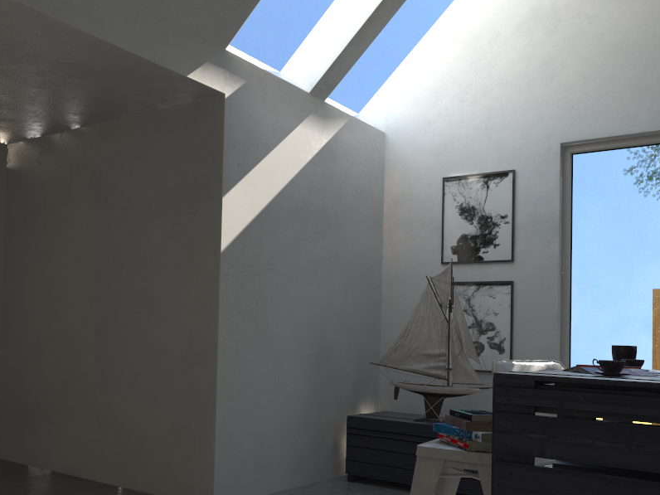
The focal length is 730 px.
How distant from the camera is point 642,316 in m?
4.45

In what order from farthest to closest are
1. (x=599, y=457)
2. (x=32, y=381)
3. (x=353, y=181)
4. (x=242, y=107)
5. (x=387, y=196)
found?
(x=387, y=196) > (x=353, y=181) > (x=32, y=381) > (x=242, y=107) > (x=599, y=457)

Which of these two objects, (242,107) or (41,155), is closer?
(242,107)

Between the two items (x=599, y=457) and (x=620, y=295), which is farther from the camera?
(x=620, y=295)

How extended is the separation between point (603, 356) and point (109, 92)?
3.20 m

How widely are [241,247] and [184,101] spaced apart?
0.84m

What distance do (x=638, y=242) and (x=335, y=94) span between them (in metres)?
9.81

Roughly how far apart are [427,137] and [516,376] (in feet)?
10.1

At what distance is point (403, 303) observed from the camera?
5.11 meters

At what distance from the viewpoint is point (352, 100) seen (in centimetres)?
1388

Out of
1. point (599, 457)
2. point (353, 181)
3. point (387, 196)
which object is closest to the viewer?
point (599, 457)

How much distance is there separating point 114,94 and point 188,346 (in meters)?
1.38

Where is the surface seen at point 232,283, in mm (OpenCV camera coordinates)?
(-509, 190, 3762)

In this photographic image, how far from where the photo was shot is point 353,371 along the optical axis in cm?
481

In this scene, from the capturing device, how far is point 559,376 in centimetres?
227

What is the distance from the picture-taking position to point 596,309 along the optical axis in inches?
180

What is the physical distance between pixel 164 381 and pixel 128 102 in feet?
5.01

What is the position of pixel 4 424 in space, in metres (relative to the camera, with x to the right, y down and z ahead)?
(-2.15, 1.16, 4.49)

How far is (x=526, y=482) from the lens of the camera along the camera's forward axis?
2.27 m

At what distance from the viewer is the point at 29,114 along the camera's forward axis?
4108 mm

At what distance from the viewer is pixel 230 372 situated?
3.71 meters

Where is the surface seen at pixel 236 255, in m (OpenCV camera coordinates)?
(-0.49, 0.04, 3.80)

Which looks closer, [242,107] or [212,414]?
[212,414]
